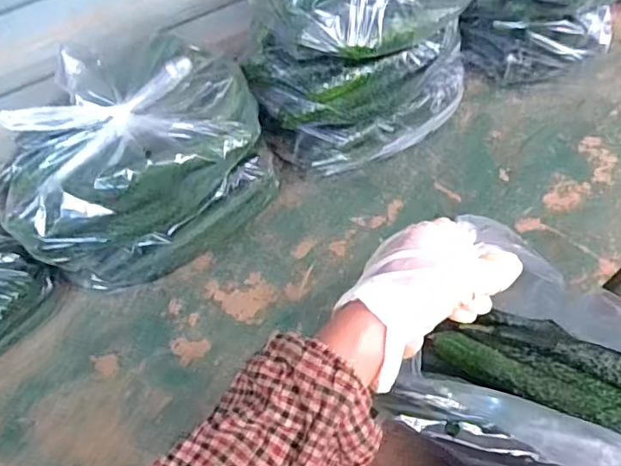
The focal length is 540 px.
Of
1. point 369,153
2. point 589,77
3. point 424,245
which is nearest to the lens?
point 424,245

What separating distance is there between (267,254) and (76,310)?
0.34 m

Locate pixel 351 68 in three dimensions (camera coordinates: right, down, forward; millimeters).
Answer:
(64, -244, 842)

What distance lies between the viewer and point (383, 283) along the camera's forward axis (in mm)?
290

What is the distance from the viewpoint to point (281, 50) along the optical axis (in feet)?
2.83

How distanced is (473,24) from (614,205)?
43.6cm

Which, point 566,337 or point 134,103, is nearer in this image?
point 566,337

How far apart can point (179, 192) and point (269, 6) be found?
0.30 m

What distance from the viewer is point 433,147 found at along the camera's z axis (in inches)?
41.64

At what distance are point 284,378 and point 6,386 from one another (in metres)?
0.80

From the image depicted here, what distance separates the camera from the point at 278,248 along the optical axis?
0.96 m

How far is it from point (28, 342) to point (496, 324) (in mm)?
753

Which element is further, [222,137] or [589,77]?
[589,77]

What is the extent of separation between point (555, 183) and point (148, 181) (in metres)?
0.72

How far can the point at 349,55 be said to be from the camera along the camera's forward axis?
77.7 centimetres

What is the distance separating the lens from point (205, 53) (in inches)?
36.08

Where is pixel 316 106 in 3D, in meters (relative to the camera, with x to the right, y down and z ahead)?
(0.012, -0.196, 0.881)

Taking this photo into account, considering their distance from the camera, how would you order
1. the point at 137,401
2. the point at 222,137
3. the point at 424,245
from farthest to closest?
the point at 137,401 > the point at 222,137 > the point at 424,245

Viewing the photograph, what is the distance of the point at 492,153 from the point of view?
3.419ft

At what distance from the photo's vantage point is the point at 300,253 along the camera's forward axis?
0.94 m

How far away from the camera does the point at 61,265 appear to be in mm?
815

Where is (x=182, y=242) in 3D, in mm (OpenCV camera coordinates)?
(-200, 18, 875)

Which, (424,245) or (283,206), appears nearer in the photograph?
(424,245)
